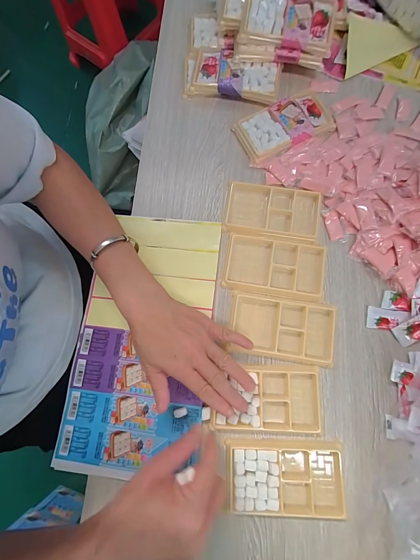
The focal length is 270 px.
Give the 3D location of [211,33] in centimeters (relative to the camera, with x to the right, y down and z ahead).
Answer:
(0.3, -41.5, 45.0)

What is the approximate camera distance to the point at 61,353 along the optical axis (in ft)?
1.147

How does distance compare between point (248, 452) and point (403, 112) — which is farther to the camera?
point (403, 112)

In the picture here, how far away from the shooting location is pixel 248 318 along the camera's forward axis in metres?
0.362

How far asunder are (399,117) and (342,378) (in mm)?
413

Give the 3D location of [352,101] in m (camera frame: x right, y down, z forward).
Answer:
(0.226, -0.284, 0.425)

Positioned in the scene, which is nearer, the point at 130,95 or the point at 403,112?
the point at 403,112

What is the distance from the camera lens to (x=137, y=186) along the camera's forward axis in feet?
1.332

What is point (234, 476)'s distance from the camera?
0.308m

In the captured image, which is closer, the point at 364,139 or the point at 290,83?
the point at 364,139

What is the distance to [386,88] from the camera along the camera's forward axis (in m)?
0.434

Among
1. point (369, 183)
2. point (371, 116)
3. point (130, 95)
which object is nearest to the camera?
point (369, 183)

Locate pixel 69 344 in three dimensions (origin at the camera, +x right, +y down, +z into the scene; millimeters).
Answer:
(-189, 86, 359)

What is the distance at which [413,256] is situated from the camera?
1.138 ft

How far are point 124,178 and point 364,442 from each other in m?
1.057

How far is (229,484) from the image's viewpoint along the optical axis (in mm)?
306

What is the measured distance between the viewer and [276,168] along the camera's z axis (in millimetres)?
399

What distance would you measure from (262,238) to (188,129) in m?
0.224

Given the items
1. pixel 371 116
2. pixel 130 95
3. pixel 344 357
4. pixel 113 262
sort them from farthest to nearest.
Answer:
pixel 130 95 > pixel 371 116 > pixel 344 357 > pixel 113 262

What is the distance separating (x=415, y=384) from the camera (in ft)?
1.049

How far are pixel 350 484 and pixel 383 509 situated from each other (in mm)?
41

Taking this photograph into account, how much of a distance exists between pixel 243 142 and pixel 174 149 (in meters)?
0.110

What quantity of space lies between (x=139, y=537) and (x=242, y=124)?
1.618 ft
